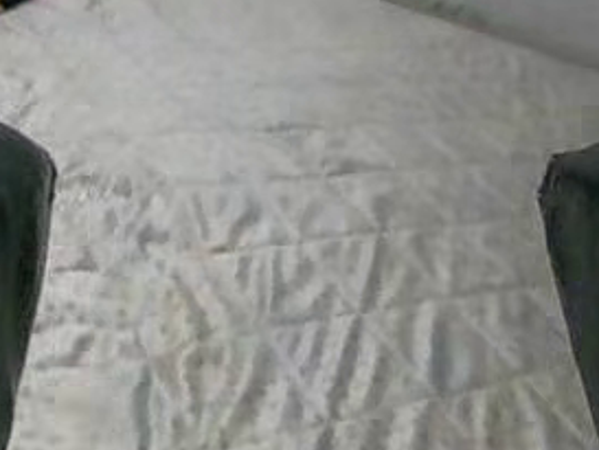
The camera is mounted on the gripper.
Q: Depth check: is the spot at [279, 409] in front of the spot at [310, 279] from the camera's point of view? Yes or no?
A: yes
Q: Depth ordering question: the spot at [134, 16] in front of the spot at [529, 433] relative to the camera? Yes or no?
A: no
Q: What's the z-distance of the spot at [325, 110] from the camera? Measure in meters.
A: 1.047
